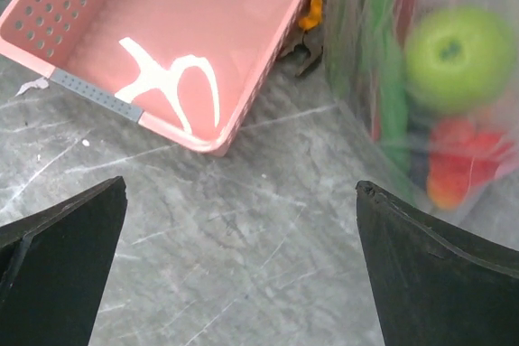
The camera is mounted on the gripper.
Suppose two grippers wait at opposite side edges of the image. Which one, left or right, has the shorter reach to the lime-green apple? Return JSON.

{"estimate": "right"}

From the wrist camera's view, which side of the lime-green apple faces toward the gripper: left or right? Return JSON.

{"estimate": "left"}

